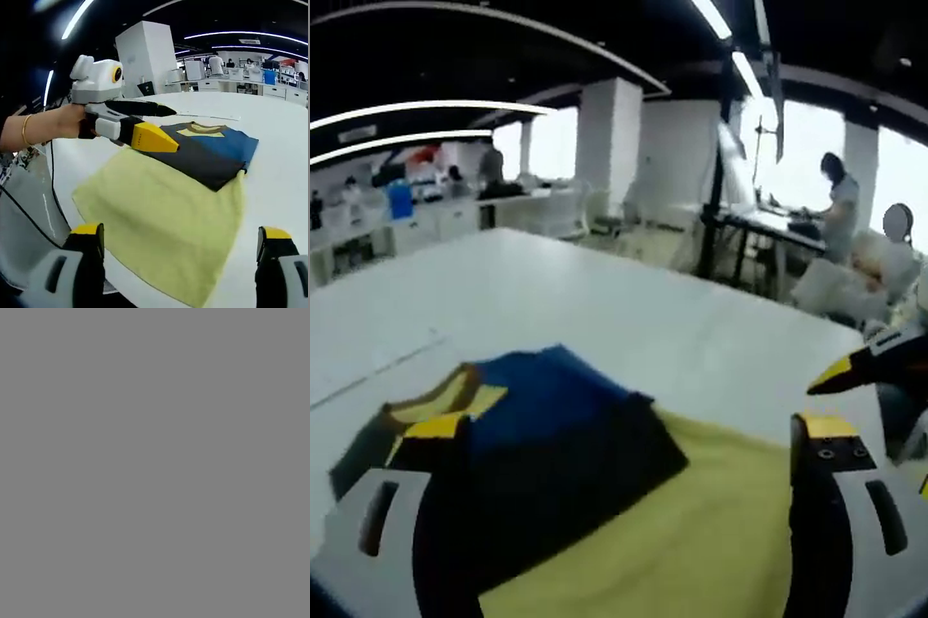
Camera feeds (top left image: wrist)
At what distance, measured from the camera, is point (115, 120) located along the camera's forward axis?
0.143 meters

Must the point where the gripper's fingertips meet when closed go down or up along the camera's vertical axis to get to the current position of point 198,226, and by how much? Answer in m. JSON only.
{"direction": "down", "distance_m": 0.041}

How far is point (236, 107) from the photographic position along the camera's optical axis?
0.541 m

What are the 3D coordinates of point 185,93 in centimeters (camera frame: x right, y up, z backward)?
(24.8, 52.0, -105.6)

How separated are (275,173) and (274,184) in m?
0.033

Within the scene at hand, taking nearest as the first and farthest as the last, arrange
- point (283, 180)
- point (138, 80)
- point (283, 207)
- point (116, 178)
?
point (283, 207) → point (283, 180) → point (116, 178) → point (138, 80)

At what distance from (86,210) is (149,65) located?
3.062 m

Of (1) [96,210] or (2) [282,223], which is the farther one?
(1) [96,210]

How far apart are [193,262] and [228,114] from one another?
535 mm

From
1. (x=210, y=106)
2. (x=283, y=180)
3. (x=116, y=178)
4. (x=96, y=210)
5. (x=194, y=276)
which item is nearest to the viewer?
(x=194, y=276)

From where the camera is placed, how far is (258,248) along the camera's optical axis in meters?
0.058

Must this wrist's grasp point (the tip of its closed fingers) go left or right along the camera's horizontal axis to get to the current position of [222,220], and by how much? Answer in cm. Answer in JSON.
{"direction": "right", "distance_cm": 6.3}

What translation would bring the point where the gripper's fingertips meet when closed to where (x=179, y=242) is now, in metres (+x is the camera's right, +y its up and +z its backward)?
(-0.003, -0.057, -0.035)

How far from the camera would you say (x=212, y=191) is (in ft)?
0.686

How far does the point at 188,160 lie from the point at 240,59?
7.050m

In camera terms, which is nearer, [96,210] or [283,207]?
[283,207]

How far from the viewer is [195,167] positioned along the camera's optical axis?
0.878ft

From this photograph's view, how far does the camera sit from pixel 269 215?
0.130 metres

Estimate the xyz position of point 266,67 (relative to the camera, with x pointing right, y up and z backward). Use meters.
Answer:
(4.440, 3.872, -3.286)

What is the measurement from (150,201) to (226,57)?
7.360 m

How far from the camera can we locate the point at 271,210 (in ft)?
0.441

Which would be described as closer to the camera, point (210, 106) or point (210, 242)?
point (210, 242)

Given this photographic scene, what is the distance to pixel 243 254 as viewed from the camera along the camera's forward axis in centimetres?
10.4

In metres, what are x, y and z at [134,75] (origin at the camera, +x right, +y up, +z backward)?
(-0.552, 1.914, -2.885)

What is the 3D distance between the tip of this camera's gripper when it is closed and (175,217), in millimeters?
79

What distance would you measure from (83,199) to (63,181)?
6.99 inches

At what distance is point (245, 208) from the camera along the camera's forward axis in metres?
0.158
